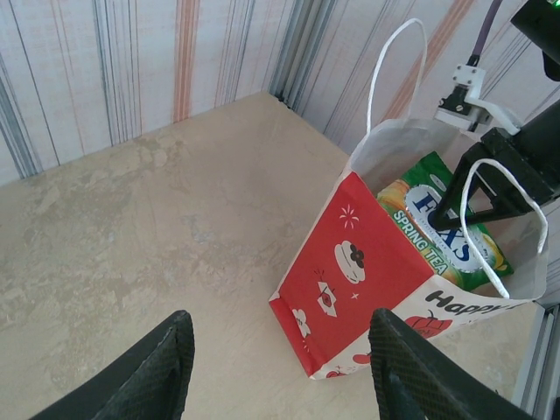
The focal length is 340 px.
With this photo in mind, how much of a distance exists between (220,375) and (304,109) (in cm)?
63.4

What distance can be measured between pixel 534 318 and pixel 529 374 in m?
0.11

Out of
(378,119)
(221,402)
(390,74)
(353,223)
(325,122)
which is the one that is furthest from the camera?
(325,122)

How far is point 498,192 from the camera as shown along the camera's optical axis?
27.5cm

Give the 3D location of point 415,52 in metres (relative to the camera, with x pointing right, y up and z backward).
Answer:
(0.253, 0.284, -0.618)

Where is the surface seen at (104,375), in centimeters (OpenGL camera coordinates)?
(-3.3, -3.2, -6.5)

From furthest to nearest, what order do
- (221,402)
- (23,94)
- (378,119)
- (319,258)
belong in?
(378,119) → (23,94) → (221,402) → (319,258)

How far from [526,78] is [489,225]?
0.34 meters

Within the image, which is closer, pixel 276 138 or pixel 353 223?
pixel 353 223

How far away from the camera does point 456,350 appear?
0.51 m

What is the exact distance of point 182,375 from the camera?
0.09m

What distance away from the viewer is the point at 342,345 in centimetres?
35.2

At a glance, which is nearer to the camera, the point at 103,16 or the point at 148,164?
the point at 103,16

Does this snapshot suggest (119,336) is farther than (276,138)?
No

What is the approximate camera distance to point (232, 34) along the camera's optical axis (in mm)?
608

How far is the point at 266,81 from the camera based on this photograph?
0.79 meters

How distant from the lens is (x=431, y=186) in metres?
0.36

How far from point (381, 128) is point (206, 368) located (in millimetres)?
332

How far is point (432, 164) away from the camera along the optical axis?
0.38 meters

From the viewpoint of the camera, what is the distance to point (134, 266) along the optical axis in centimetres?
45.2

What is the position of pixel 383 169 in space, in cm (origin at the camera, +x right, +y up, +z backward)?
(12.5, 4.5, -39.8)

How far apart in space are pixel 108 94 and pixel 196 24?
0.581 feet

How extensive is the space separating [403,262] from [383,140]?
0.489 feet
